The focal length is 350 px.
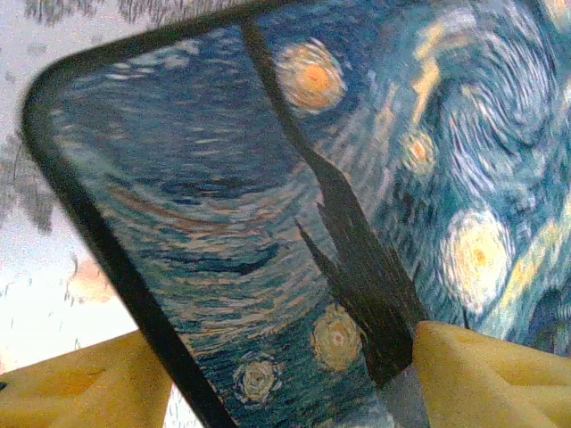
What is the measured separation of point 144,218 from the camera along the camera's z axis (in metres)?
0.075

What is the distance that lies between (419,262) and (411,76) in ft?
0.181

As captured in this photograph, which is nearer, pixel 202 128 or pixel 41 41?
pixel 202 128

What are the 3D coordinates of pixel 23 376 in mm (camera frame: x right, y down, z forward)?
(-50, 30, 65)

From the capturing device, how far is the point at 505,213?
0.112 m

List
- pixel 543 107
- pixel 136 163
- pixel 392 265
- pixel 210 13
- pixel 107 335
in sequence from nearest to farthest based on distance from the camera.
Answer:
pixel 136 163 → pixel 392 265 → pixel 543 107 → pixel 107 335 → pixel 210 13

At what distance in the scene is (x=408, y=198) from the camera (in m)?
0.100

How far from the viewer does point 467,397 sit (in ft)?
0.228

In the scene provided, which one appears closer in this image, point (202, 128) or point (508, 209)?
point (202, 128)

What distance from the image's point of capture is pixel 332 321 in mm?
89

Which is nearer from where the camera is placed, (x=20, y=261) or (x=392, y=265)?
(x=392, y=265)

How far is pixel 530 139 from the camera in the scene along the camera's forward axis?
0.381ft

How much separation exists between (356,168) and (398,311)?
4.1 centimetres

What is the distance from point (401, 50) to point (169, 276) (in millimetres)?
90

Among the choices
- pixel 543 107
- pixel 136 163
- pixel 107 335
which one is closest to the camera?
pixel 136 163

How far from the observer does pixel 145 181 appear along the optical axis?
0.076m

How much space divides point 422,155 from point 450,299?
43 millimetres

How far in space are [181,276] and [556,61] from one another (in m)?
0.142

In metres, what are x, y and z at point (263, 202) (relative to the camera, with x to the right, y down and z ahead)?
(-0.006, -0.003, 0.085)

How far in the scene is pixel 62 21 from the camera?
13.5cm

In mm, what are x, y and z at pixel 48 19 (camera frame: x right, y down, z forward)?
(-93, -76, 133)

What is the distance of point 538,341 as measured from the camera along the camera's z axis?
11.6 cm

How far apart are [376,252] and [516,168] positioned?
60 mm
